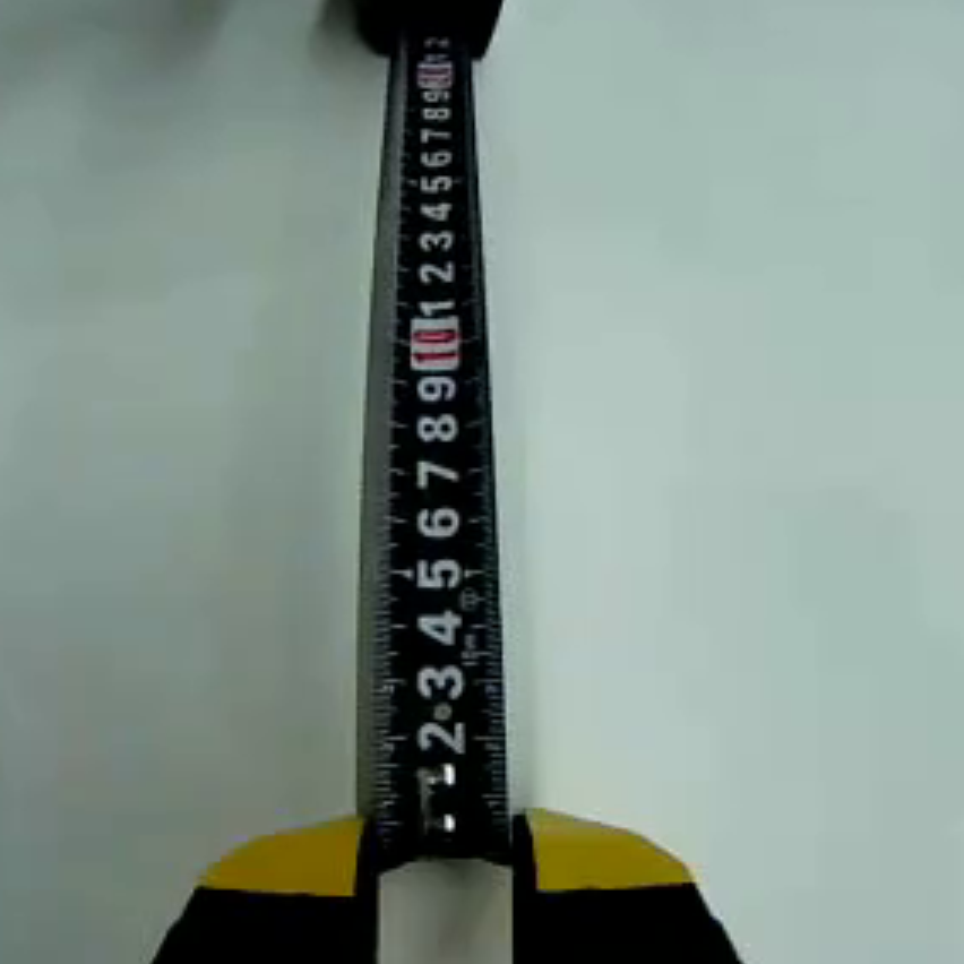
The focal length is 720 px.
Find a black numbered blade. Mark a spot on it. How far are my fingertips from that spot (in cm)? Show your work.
Where the fingertips would meet: pixel (471, 806), depth ≈ 12.5 cm
Black numbered blade: pixel (432, 666), depth ≈ 12.2 cm
Forward = object depth − fingertip depth = 12.2 − 12.5 = -0.3 cm
Right of the fingertips ≈ -0.7 cm
Down from the fingertips ≈ -2.9 cm
Distance = √(forward² + right² + down²) = √((-0.3)² + (-0.7)² + (-2.9)²) = 3.0 cm
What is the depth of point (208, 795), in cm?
12.6
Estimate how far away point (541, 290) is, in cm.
17.4
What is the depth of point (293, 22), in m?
0.215
